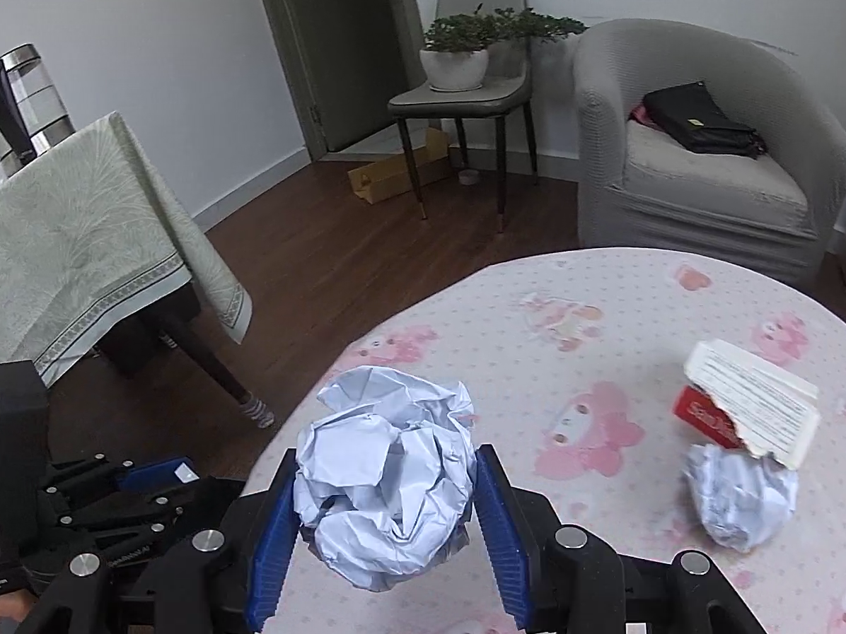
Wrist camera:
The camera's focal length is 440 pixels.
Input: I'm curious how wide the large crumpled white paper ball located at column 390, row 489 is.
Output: 1.7 in.
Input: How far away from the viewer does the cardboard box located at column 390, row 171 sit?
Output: 68.7 in.
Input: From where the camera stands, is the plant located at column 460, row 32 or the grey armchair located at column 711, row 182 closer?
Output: The grey armchair.
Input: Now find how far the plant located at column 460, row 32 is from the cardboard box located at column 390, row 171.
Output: 31.4 in.
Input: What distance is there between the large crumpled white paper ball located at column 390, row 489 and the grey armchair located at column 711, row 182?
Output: 39.1 in.
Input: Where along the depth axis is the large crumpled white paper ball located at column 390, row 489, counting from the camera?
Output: 3.8 in.
